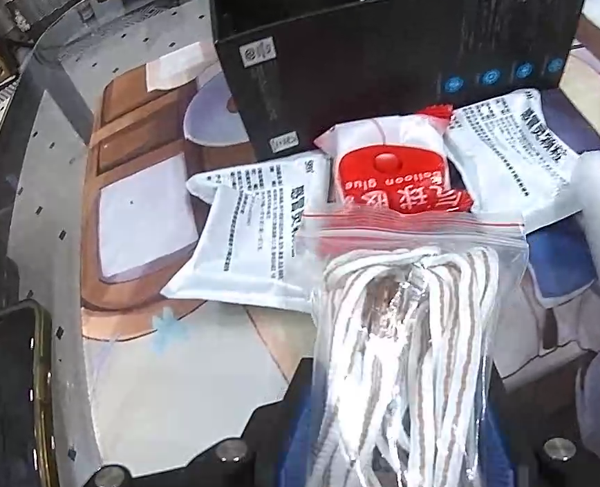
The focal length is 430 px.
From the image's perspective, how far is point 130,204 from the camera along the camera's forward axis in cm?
21.4

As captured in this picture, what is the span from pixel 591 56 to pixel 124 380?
0.323 meters

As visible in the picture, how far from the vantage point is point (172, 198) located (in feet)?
0.684

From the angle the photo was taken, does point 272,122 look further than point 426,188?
Yes

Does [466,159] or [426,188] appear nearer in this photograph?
[426,188]

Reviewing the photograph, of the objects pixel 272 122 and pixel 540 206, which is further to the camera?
pixel 272 122

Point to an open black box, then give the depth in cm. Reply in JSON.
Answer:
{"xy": [400, 56], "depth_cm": 16.7}

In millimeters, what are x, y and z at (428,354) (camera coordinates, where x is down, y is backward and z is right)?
(29, -103, 32)

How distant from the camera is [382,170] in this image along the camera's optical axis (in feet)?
0.532

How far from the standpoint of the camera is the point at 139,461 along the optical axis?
0.146 m

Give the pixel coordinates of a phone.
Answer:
(3, 408)

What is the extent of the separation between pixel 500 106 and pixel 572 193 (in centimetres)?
5.9

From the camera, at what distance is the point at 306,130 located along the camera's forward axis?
19.1 cm

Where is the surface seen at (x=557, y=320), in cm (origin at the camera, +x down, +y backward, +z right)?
(2.9, -13.8, 9.7)

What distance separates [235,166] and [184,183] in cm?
3.6

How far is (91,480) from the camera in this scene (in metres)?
0.072

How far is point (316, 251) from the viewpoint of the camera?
5.26 inches

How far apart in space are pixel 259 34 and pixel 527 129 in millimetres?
130

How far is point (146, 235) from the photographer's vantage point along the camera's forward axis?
0.200 m
